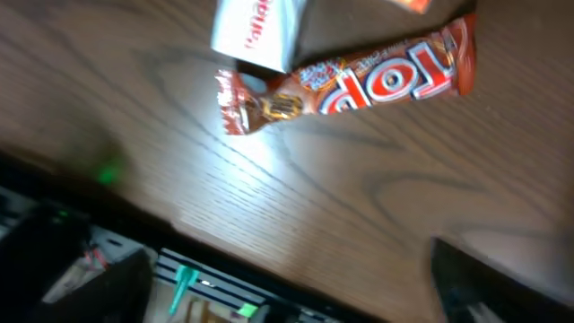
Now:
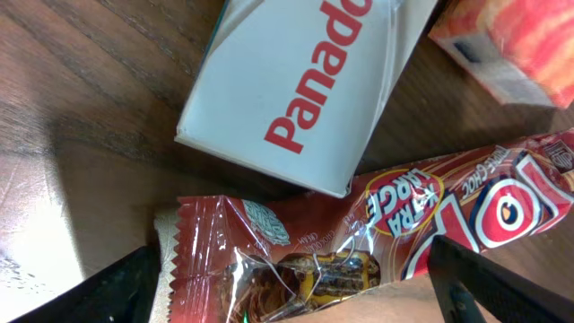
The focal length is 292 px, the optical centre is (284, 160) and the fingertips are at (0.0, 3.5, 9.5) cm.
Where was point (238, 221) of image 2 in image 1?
[238, 82]
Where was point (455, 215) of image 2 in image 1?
[352, 80]
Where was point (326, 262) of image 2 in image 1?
[274, 99]
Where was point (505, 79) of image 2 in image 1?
out of view
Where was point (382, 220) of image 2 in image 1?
[306, 82]
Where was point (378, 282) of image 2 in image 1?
[301, 110]
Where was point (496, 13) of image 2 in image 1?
out of view
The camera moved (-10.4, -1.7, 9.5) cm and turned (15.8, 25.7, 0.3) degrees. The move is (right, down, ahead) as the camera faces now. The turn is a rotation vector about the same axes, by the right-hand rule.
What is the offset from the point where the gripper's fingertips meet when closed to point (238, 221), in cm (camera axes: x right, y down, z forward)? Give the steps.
Match in image 1: (238, 82)
Lens distortion: small
With the camera's turn undone = (238, 82) rotated by (-15.8, -25.7, -0.3) degrees = (86, 159)
Shift in x = 86 - 238 = -152 px
Pixels from centre = 86 - 284 = -198 px
Depth = (focal length · move right - pixels from centre · move ahead) / shift = (292 · (-10.4) - (-198) · 9.5) / (-152) = (-3036.8 - (-1881)) / (-152) = -1155.8 / (-152) = 7.6 cm
Right of the camera = (x - centre x) · depth / focal length = (238 - 284) · 7.6 / 292 = -1.2 cm
Down from the camera = (y - centre y) · depth / focal length = (221 - 160) · 7.6 / 292 = 1.6 cm
From the fingertips = (right, down, depth) - fingertips = (-1.2, 1.6, 7.6) - (0.0, 3.5, 9.5) = (-1.2, -1.9, -1.9) cm
Between the fingers? no
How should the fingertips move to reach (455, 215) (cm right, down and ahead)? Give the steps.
Match in image 1: (352, 80)
Lens distortion: small
With the camera's turn undone = (352, 80) rotated by (-15.8, -25.7, -0.3) degrees = (218, 164)
Shift in x = 218 - 455 = -237 px
Pixels from centre = 218 - 284 = -66 px
Depth = (focal length · move right - pixels from centre · move ahead) / shift = (292 · (-10.4) - (-66) · 9.5) / (-237) = (-3036.8 - (-627)) / (-237) = -2409.8 / (-237) = 10.2 cm
Right of the camera = (x - centre x) · depth / focal length = (455 - 284) · 10.2 / 292 = 6.0 cm
Down from the camera = (y - centre y) · depth / focal length = (215 - 160) · 10.2 / 292 = 1.9 cm
From the fingertips = (right, down, depth) - fingertips = (6.0, 1.9, 10.2) - (0.0, 3.5, 9.5) = (6.0, -1.6, 0.7) cm
Between the fingers? no
